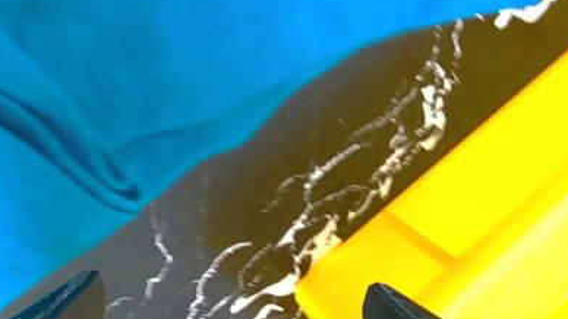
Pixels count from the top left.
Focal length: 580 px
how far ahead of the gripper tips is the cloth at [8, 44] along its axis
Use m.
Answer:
0.033 m
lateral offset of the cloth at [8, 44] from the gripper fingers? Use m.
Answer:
left 0.051 m
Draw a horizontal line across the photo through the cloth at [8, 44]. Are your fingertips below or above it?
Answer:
below
